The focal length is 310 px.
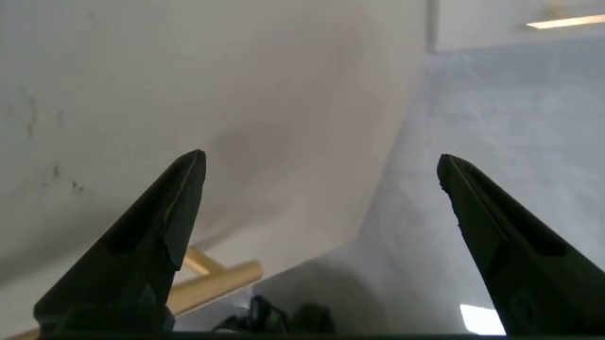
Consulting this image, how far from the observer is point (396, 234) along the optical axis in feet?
2.244

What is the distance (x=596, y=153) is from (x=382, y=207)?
41.1cm

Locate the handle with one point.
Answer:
(219,282)

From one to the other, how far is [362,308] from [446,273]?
198mm

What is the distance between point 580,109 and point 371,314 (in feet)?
1.948

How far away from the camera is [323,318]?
2.187 feet

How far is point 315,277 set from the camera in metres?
0.744

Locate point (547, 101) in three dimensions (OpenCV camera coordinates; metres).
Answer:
(0.495, -0.142, 0.611)

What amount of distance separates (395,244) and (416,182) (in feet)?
0.476

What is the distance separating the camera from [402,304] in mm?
655

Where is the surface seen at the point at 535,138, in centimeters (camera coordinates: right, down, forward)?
(47.1, -6.7, 61.2)

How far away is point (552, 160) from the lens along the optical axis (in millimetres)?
596

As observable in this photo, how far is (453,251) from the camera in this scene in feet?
2.078

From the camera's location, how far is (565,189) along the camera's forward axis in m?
0.581

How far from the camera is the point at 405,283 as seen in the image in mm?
660
